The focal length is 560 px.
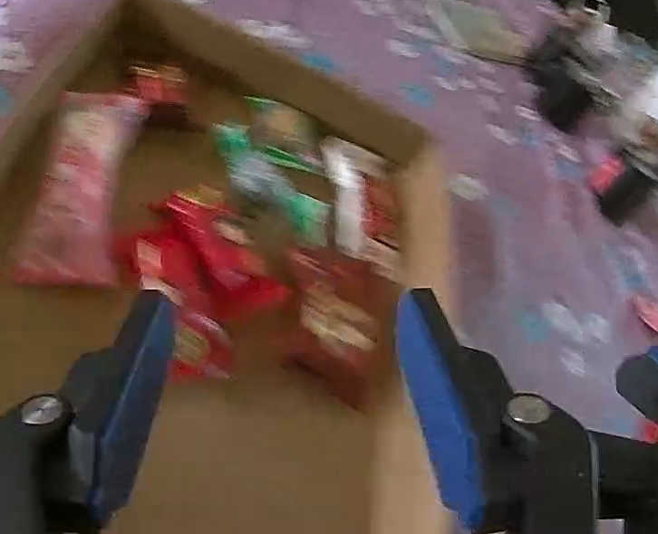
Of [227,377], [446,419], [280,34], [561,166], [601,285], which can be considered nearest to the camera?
[446,419]

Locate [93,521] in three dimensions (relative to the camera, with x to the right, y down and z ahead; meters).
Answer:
(-0.031, 0.037, 0.068)

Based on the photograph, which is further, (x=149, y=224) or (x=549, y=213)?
(x=549, y=213)

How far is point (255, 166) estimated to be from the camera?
264 mm

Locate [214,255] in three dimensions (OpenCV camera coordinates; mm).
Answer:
(-47, -4, 228)

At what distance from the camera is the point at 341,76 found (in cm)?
36.9

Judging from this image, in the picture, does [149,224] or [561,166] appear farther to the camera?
[561,166]

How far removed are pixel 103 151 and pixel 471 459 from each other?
0.649 ft

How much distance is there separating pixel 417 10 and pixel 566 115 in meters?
0.182

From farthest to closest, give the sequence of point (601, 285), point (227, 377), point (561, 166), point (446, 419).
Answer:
point (561, 166) → point (601, 285) → point (227, 377) → point (446, 419)

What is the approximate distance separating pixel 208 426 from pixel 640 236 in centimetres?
45.1

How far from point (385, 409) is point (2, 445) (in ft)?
0.671

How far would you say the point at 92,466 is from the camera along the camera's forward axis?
71 mm

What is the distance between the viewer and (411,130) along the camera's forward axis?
320mm

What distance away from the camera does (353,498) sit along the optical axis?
0.226 m

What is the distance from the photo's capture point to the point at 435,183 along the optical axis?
310 millimetres

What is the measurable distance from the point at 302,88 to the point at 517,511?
272 mm

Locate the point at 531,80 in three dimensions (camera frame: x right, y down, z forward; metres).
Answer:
(0.219, -0.190, 0.543)

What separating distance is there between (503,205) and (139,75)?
0.866ft

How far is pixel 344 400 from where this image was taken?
0.808 feet

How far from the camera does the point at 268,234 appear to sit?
268 millimetres

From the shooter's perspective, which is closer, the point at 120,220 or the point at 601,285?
the point at 120,220

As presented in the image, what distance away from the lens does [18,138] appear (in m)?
0.198
